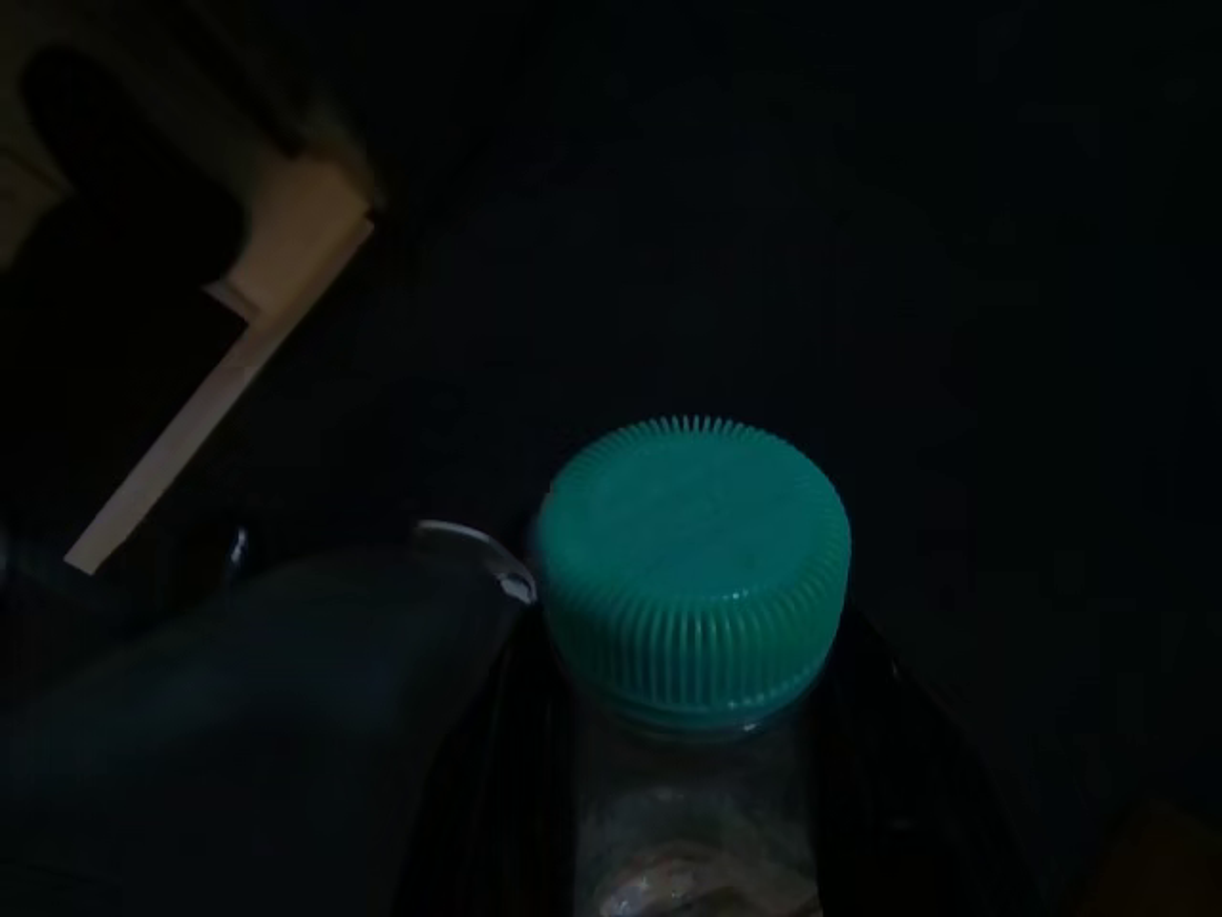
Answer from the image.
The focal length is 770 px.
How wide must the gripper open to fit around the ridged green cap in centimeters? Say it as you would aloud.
Three centimetres.
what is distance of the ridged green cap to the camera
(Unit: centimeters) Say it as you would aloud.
Seven centimetres.
